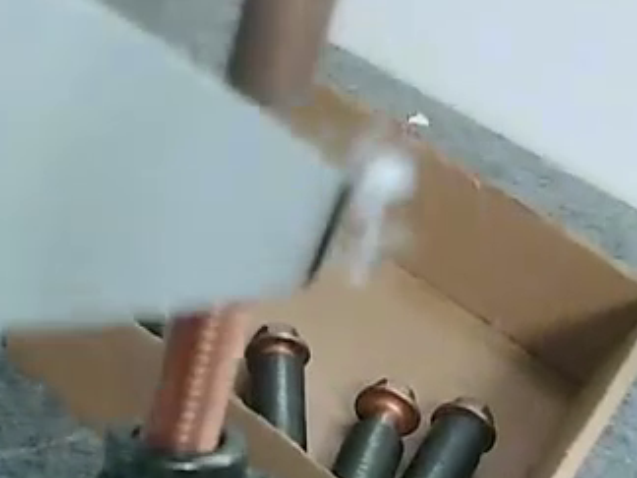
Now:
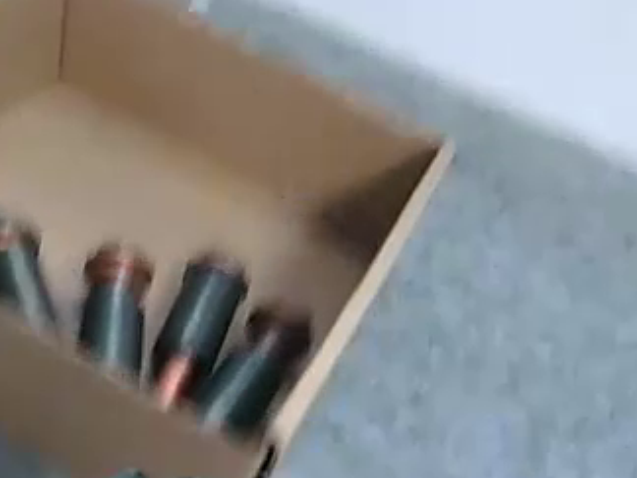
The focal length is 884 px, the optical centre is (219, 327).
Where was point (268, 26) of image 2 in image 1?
[479, 150]
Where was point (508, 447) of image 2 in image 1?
out of view
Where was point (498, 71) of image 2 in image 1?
out of view
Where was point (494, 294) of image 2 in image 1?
out of view
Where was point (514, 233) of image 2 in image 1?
out of view
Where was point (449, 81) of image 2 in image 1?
out of view
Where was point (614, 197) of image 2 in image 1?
out of view
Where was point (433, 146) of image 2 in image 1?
out of view
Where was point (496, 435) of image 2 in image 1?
out of view
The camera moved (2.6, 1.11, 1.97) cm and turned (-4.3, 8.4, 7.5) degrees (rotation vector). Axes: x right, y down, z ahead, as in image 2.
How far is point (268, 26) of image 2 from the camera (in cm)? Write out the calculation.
Same point in image 1: (479, 150)
Lens distortion: small
With the camera's turn undone = (479, 150) rotated by (4.3, -8.4, -7.5) degrees = (318, 62)
Disparity in x = 318 - 268 = 50 px
Pixels from centre = 318 - 219 = 99 px
Depth = (focal length * move right - pixels from centre * move ahead) / disparity = (884 * 2.6 - 99 * 1.97) / 50 = (2298.4 - 195.03) / 50 = 2103.37 / 50 = 42.1 cm
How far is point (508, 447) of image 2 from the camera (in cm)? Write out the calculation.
Same point in image 1: out of view, so can't triangulate
Depth by eye ≈ 27.3 cm
